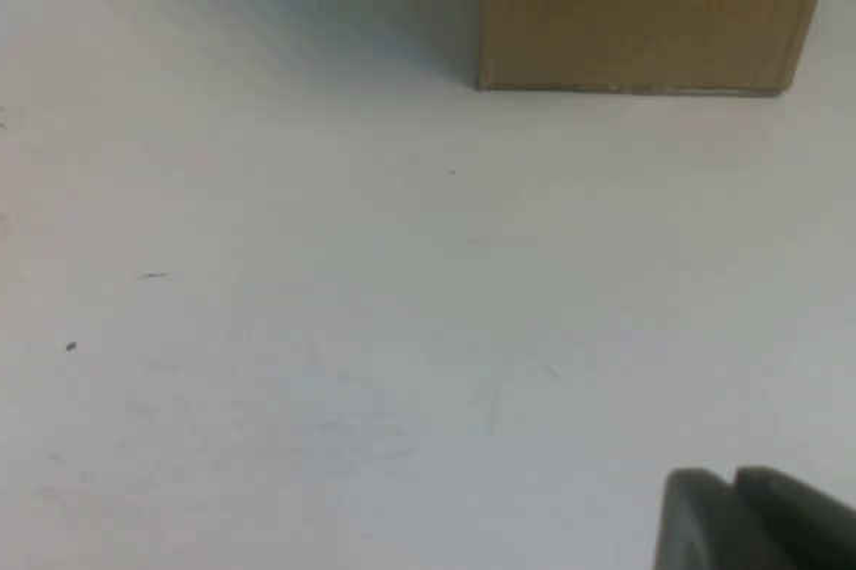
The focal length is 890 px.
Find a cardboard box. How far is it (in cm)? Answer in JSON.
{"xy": [646, 46], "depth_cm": 44.1}
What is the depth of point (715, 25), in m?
0.430
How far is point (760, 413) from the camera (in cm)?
29.8
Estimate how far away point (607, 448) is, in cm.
29.0
